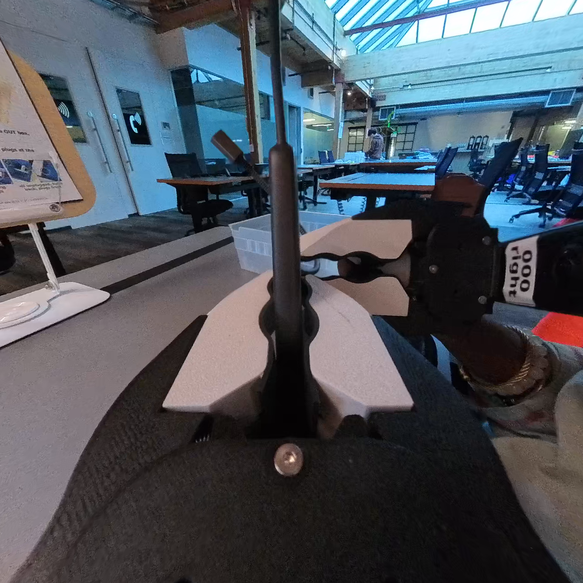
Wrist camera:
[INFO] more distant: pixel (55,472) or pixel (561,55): pixel (561,55)
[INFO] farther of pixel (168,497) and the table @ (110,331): table @ (110,331)
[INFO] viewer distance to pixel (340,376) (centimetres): 7
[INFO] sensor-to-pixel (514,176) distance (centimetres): 497
